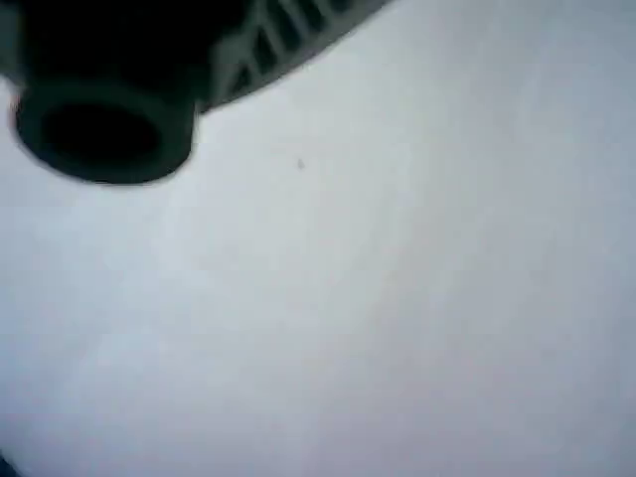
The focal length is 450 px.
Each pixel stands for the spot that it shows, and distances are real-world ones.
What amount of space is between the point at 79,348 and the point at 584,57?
0.316m

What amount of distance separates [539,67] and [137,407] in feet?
0.957

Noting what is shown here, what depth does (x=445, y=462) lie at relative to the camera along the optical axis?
0.277m

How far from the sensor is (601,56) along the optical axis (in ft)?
0.766

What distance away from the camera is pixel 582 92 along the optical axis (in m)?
0.237

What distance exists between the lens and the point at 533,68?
0.769 ft

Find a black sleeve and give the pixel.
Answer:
(99,119)

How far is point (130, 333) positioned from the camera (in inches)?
10.13

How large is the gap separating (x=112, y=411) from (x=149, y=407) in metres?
0.022

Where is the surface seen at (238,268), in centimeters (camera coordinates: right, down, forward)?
(-4.1, 2.1, 25.2)

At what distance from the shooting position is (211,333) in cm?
25.9

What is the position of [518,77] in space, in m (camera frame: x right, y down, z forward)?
(0.107, -0.080, 0.235)

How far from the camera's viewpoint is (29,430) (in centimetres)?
26.8

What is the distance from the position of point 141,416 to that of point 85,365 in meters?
0.044

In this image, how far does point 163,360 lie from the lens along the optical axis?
0.261 metres
